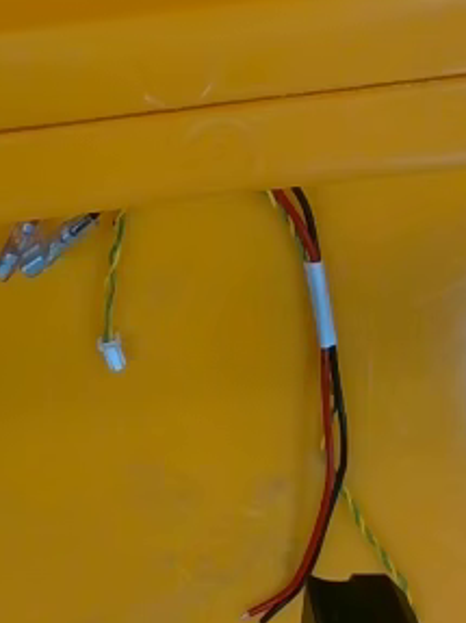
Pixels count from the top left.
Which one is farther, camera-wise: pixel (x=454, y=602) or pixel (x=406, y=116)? Pixel (x=454, y=602) is the more distant one.
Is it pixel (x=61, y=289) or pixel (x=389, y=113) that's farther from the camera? Pixel (x=61, y=289), it's more distant.
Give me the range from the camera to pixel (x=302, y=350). Looks like 9.1 in.
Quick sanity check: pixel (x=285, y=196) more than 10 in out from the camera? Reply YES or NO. NO
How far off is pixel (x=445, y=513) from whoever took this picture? Roughly 10.4 in from the viewpoint.
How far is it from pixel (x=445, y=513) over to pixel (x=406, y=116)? Around 6.3 in.
